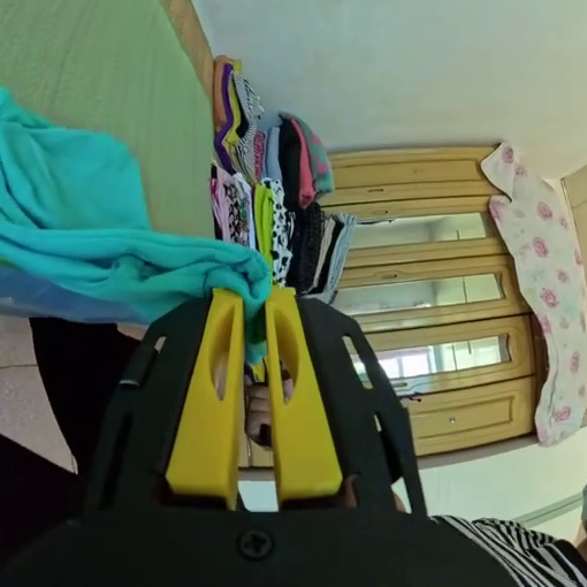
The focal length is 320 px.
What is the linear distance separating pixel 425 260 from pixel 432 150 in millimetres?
1053

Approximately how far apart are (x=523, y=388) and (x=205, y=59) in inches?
136.60

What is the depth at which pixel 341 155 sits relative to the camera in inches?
110.00

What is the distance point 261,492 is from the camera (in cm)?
213.4

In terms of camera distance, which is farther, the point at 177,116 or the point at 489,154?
the point at 489,154

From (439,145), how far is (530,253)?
4.224 feet

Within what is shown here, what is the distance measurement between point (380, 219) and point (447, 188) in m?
0.710

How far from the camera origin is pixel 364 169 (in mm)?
2768

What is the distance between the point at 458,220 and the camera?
275.6 centimetres

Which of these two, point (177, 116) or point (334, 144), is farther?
point (334, 144)

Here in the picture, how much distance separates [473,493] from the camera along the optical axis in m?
2.321

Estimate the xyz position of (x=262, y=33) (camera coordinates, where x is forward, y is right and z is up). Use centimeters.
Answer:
(153.1, -13.3, 150.0)

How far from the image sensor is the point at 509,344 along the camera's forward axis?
2.561 m

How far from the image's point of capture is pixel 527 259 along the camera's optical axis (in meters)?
2.496

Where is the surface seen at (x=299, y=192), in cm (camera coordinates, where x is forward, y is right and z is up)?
(221.2, 5.2, 70.1)

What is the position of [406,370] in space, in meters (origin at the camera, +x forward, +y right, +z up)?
(2.578, 0.946, -0.620)

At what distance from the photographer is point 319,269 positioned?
86.28 inches

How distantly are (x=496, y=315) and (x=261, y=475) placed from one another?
2.371 m

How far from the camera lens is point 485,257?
2.647 m

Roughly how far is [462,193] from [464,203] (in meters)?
0.087
